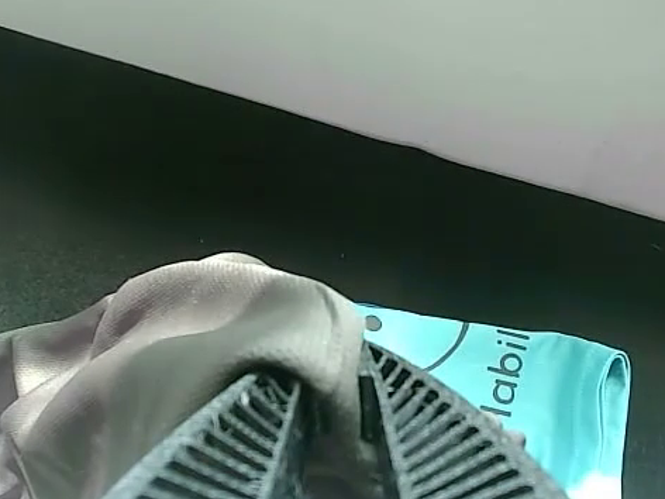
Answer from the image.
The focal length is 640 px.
Operator: What's the z-distance of point <500, 468> from the camera in millimetres?
Robot: 91 mm
Operator: Which one is less deep in the scene, point <323, 393> or the turquoise shirt located at <547, 381>?
Robot: point <323, 393>
Operator: Estimate depth: point <120, 196>. (Unit: millimetres)
Robot: 418 mm
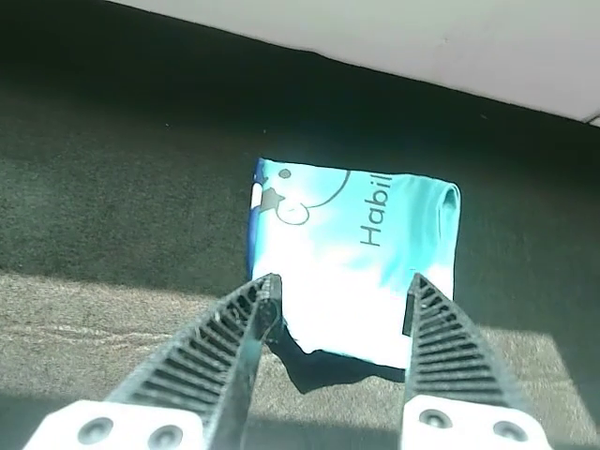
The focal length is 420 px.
Operator: What's the z-distance of point <88, 434> from the camera in millimetres?
Robot: 73 mm
Operator: Which one is less deep in the scene, the folded blue shirt located at <362, 247> or point <242, 131>?
Robot: the folded blue shirt located at <362, 247>
Operator: Estimate depth: point <437, 221>. (Unit: millimetres)
Robot: 353 mm
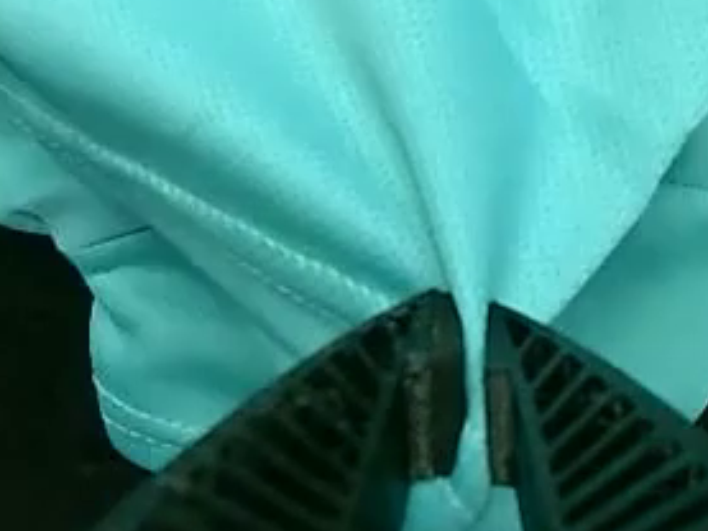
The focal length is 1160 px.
Operator: What's the z-distance of point <37, 529> from the camera in millimetres?
Robot: 258 mm
Operator: Which one is less deep in the scene, point <578, 493> or point <16, 159>?
Robot: point <578, 493>
Operator: Estimate depth: point <246, 516>. (Unit: millimetres)
Robot: 100 mm
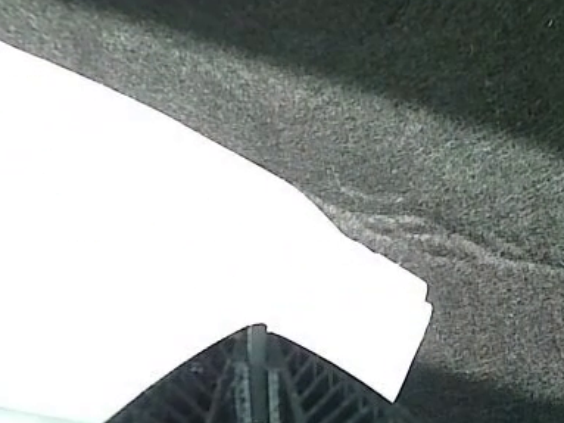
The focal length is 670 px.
Operator: What's the z-distance of the white shirt located at <90, 249> from the camera in millimetres?
Robot: 203 mm
Operator: Estimate depth: point <339, 239>. (Unit: millimetres)
Robot: 205 mm
